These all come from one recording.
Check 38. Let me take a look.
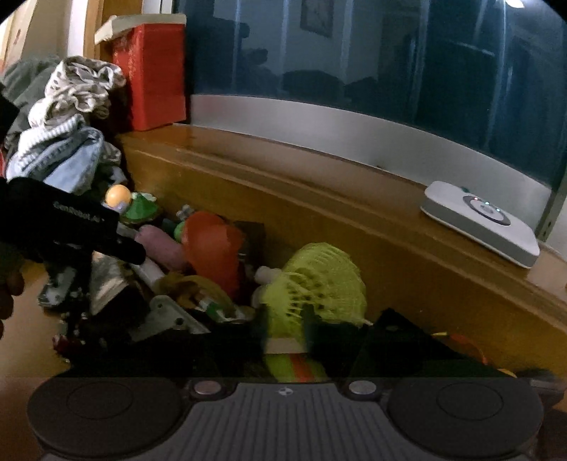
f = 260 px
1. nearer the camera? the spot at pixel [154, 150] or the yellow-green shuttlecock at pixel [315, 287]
the yellow-green shuttlecock at pixel [315, 287]
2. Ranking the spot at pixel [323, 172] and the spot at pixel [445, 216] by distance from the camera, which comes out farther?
It's the spot at pixel [323, 172].
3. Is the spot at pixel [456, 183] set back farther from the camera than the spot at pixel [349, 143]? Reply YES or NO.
NO.
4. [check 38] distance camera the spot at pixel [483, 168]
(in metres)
Somewhere near 0.202m.
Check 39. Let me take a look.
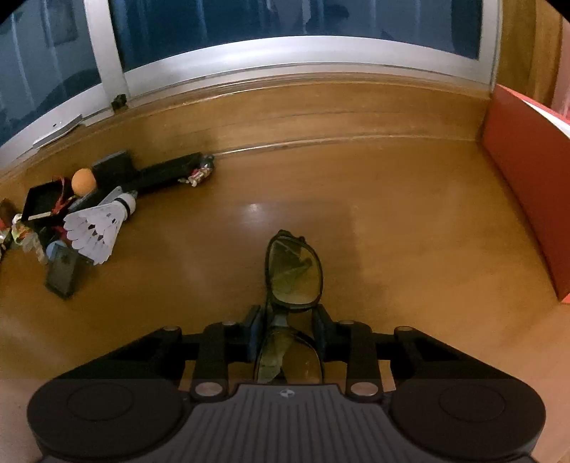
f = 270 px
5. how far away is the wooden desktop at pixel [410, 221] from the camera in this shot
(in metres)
About 0.224m from the camera.
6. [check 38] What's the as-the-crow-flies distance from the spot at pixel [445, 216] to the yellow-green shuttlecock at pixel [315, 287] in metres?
Estimated: 0.100m.
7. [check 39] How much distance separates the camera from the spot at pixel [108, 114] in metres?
Depth: 0.275m.
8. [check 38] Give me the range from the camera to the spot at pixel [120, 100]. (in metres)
Its depth is about 0.341m.
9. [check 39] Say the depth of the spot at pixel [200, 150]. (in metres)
I'd estimate 0.310m.
